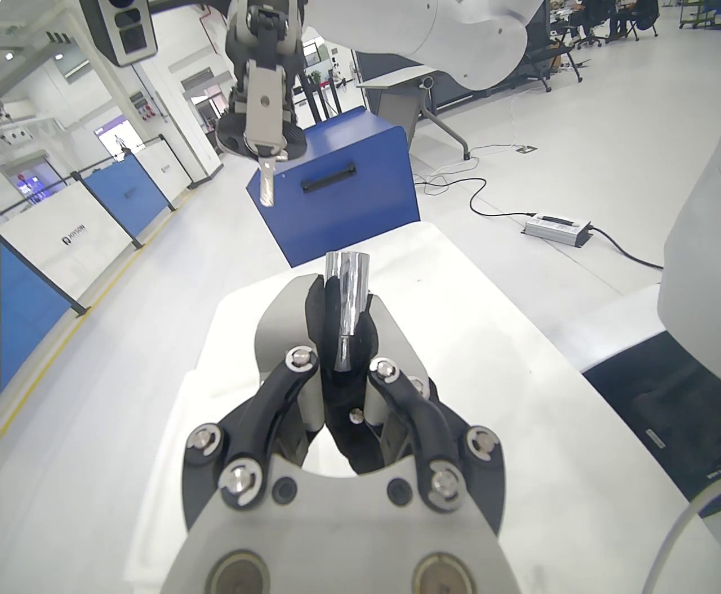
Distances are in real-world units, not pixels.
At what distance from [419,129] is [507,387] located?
4047 mm

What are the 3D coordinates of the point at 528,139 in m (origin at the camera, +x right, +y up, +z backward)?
(1.598, 1.414, -2.246)

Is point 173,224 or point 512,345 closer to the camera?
point 512,345

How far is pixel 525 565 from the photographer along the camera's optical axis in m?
0.21

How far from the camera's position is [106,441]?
1.31 meters

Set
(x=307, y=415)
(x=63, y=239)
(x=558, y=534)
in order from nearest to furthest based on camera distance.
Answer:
(x=307, y=415)
(x=558, y=534)
(x=63, y=239)

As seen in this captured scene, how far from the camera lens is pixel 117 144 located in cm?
490.3

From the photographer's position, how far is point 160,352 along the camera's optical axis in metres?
1.73

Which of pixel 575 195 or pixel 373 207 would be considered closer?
pixel 373 207

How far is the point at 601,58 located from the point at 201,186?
23.524ft

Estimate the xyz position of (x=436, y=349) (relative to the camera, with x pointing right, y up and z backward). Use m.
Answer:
(0.137, -0.072, -0.406)

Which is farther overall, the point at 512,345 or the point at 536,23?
the point at 536,23

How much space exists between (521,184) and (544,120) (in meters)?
1.34

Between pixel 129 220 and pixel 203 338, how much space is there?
3385 mm

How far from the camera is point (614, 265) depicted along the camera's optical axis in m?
1.10

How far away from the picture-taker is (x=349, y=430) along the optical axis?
107 mm

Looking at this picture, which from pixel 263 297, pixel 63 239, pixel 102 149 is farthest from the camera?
pixel 102 149

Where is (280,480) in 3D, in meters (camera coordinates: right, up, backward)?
(-0.015, -0.041, -0.060)

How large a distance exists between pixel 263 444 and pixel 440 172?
105.94 inches

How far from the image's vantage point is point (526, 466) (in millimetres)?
264

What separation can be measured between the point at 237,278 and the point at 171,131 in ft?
16.16

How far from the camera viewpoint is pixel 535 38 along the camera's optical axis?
117.97 inches

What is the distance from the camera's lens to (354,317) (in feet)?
0.36
